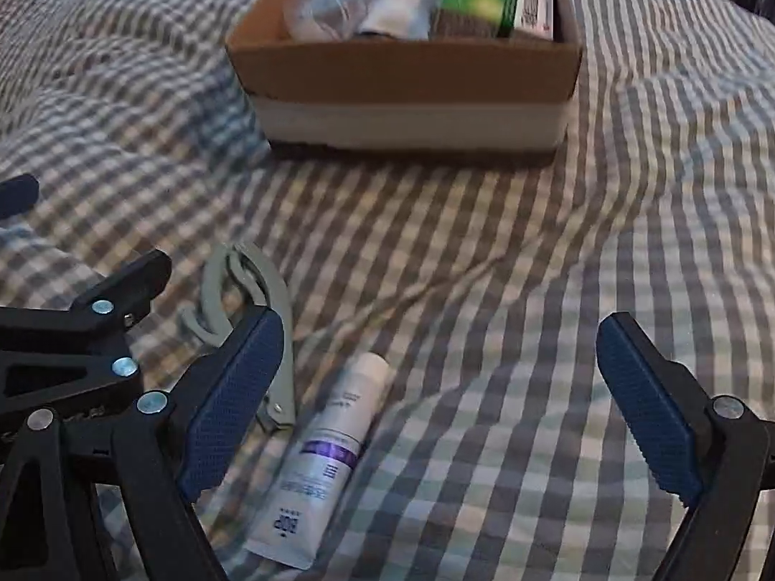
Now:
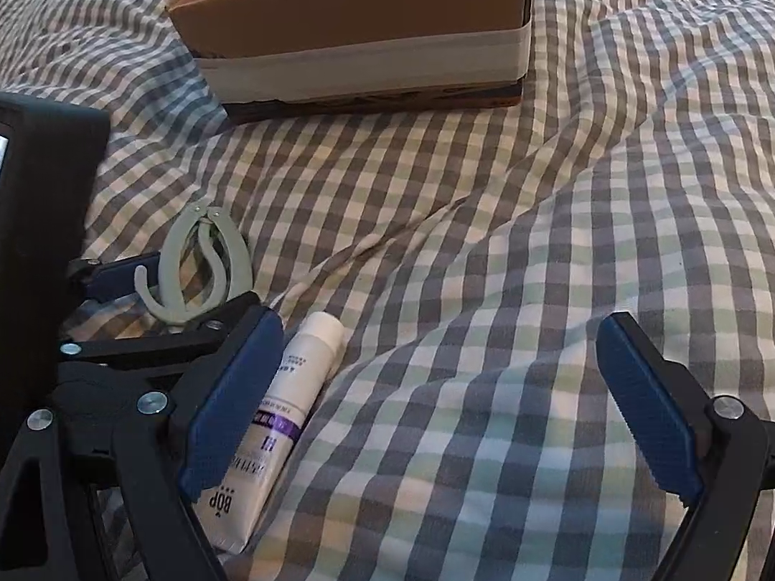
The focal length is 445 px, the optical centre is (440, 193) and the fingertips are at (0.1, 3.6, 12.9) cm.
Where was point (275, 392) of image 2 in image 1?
[332, 424]
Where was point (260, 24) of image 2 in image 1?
[318, 75]
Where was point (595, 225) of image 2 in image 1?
[619, 293]
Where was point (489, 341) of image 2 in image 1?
[528, 391]
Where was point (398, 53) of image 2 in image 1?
[448, 116]
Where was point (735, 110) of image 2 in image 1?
[746, 188]
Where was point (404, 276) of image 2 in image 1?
[448, 326]
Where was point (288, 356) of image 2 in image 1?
[343, 392]
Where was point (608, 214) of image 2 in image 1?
[630, 284]
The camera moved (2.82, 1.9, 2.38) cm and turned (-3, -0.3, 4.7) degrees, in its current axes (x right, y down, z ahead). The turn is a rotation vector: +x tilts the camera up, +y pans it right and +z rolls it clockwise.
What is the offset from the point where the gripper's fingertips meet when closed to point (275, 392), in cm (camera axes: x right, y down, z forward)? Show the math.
In image 1: (332, 424)
Lens distortion: too large to triangulate
Estimated depth ~ 15.2 cm
Right of the camera ~ -6.5 cm
Down from the camera ~ 7.8 cm
Offset = (right, down, depth) - fingertips = (-6.5, 7.8, 15.2) - (0.1, 3.6, 12.9) = (-6.6, 4.2, 2.3) cm
Would closing now pinch that exact spot? no
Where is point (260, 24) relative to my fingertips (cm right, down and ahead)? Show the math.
In image 1: (318, 75)
Lens distortion: too large to triangulate
Estimated depth ~ 23.0 cm
Right of the camera ~ -10.5 cm
Down from the camera ~ -9.8 cm
Offset = (right, down, depth) - fingertips = (-10.5, -9.8, 23.0) - (0.1, 3.6, 12.9) = (-10.6, -13.4, 10.1) cm
Would closing now pinch that exact spot? no
